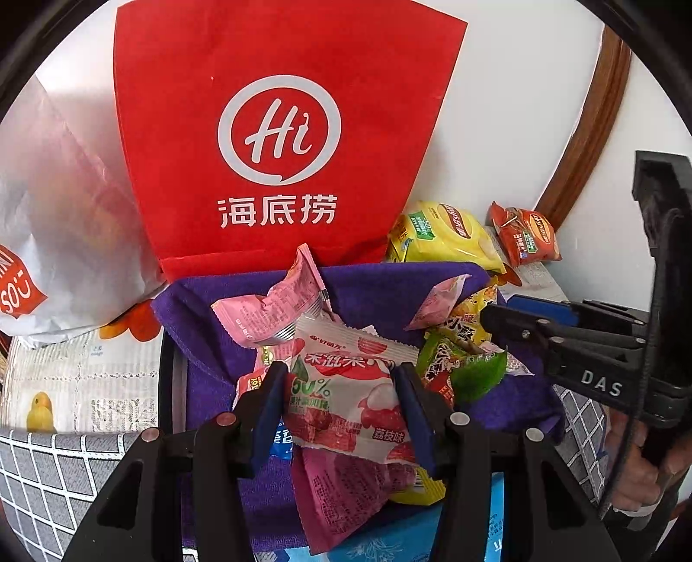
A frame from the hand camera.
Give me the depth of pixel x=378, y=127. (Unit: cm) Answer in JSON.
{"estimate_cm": 15.9}
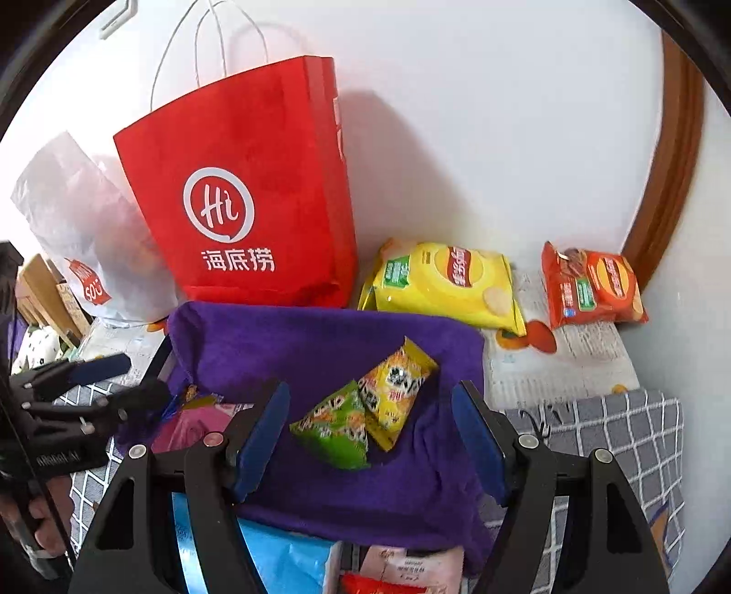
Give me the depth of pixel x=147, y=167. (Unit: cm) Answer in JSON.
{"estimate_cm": 18.6}
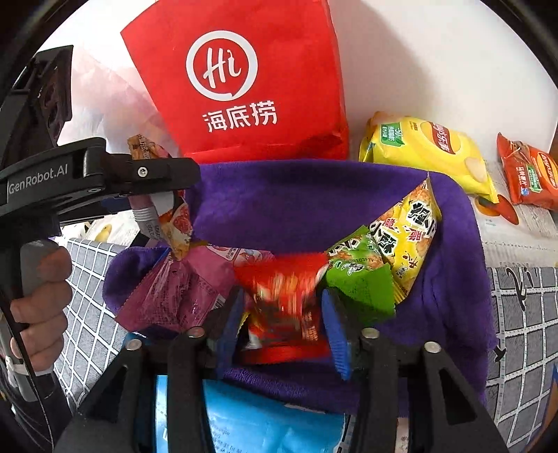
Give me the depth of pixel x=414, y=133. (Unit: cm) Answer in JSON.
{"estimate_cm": 19.8}
